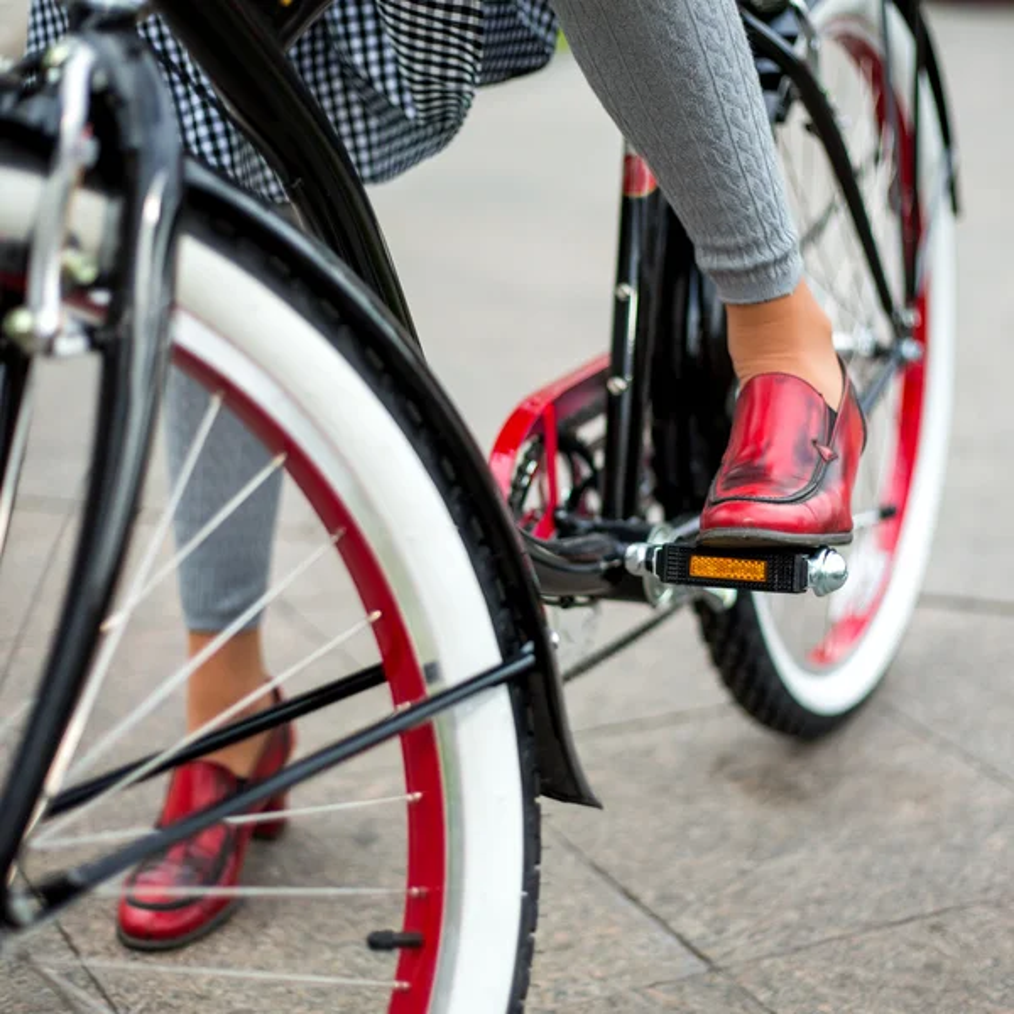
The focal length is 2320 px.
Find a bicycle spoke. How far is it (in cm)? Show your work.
Position in the image: (127, 610)
Edge pixels: (46, 796), (218, 394)
Apparent size = √((218 - 46)² + (796 - 394)²) = 437 px
Physical size ≈ 22.1 cm
Distance from the camera = focal length × physical size / apparent size = 2320 × 22.1 / 437 = 117.3 cm
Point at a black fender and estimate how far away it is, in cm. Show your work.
Position in the image: (453, 436)
Edge pixels: (195, 163), (595, 806)
Apparent size = √((595 - 195)² + (806 - 163)²) = 757 px
Physical size ≈ 41.7 cm
Distance from the camera = focal length × physical size / apparent size = 2320 × 41.7 / 757 = 127.8 cm
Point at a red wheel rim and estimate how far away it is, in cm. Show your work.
Position in the image: (910, 379)
Edge pixels: (839, 663), (879, 54)
Apparent size = √((879 - 839)² + (663 - 54)²) = 610 px
Physical size ≈ 56.7 cm
Distance from the camera = focal length × physical size / apparent size = 2320 × 56.7 / 610 = 215.6 cm
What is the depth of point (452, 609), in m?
1.29
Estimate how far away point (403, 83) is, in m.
1.61
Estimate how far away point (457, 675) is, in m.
1.29
